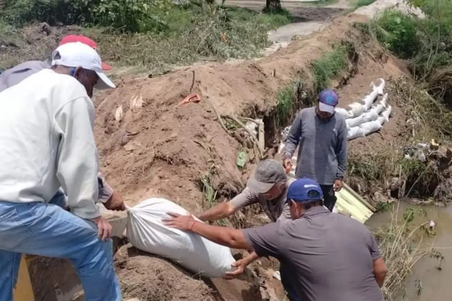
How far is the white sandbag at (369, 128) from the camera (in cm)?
878.9
